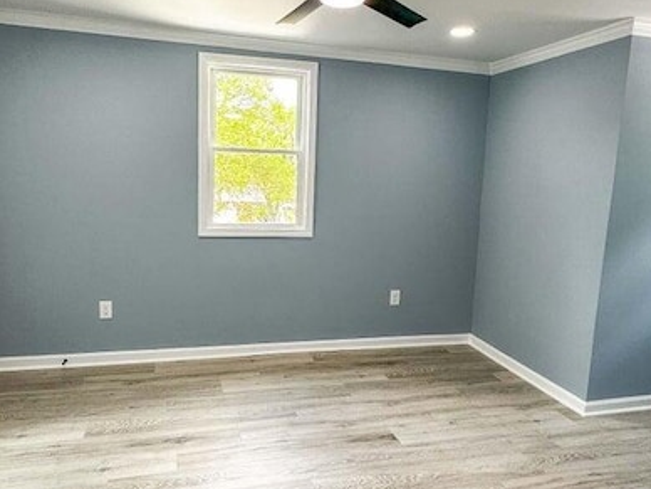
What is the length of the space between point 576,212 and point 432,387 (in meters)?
1.52

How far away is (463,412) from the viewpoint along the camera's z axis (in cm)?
294

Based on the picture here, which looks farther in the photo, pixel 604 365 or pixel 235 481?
pixel 604 365

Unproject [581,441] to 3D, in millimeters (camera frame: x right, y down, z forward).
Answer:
(1412, 1098, 2759)

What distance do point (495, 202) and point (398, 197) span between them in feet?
2.64

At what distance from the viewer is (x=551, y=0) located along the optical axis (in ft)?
7.83

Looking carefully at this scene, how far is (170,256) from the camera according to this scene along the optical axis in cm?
313

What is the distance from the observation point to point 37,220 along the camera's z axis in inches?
108

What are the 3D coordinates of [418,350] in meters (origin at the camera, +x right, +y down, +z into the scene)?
(0.75, 0.88, 3.89)

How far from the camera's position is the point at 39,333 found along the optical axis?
2.88 m

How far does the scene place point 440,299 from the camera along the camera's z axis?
13.1 feet

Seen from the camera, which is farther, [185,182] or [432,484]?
[185,182]

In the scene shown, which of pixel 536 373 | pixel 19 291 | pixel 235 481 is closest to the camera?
pixel 235 481

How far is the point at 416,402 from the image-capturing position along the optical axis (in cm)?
301

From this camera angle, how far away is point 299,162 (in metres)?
3.40

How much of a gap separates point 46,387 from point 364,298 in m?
2.45

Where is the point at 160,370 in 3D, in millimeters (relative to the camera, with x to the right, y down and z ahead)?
(-1225, 912, 3076)

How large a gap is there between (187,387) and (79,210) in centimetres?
144

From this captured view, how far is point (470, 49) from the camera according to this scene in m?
3.35

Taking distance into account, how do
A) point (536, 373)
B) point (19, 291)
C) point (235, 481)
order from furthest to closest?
1. point (536, 373)
2. point (19, 291)
3. point (235, 481)

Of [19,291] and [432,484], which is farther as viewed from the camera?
[19,291]

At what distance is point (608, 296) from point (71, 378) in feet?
11.6

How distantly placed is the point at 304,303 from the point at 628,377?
2185mm
